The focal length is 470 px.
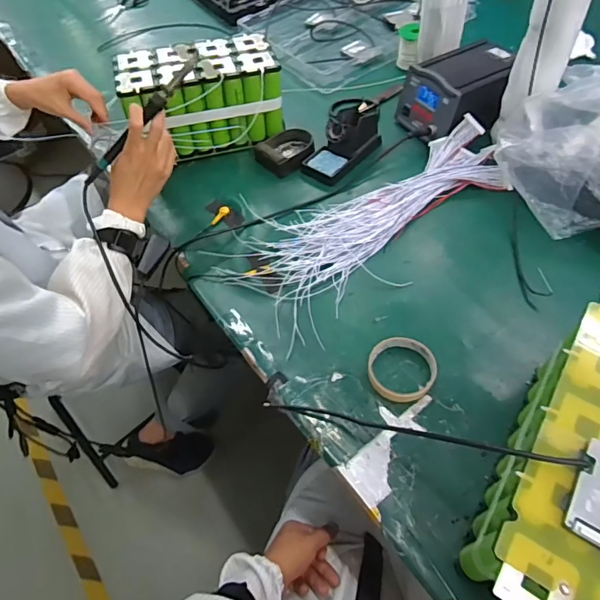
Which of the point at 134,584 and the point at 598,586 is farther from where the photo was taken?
the point at 134,584

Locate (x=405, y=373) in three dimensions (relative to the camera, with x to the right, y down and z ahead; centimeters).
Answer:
(13.4, 9.3, 59.3)

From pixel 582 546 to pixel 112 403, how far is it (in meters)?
1.17

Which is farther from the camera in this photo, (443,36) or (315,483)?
(443,36)

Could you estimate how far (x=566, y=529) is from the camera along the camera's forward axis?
1.199 ft

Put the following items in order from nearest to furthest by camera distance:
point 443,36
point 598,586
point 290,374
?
1. point 598,586
2. point 290,374
3. point 443,36

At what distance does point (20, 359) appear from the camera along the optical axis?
1.810ft

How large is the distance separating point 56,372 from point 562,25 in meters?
0.80

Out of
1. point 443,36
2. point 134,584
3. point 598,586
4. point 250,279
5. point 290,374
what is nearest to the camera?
point 598,586

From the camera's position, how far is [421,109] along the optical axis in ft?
2.69

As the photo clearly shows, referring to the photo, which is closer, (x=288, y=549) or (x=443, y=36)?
(x=288, y=549)

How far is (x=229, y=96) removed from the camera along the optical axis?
2.583ft

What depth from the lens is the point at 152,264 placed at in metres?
0.70

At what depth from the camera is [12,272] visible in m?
0.56

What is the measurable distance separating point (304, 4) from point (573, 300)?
952 millimetres

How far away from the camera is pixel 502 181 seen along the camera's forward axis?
0.74 metres

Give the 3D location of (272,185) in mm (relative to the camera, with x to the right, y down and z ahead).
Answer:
(-47, -199, 808)

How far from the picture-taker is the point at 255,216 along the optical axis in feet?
2.52

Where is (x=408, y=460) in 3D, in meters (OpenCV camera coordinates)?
(0.124, 0.183, 0.534)

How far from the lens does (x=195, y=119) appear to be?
79.7 cm

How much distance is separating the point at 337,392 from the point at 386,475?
11.2 cm

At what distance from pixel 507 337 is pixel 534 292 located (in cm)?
8.3
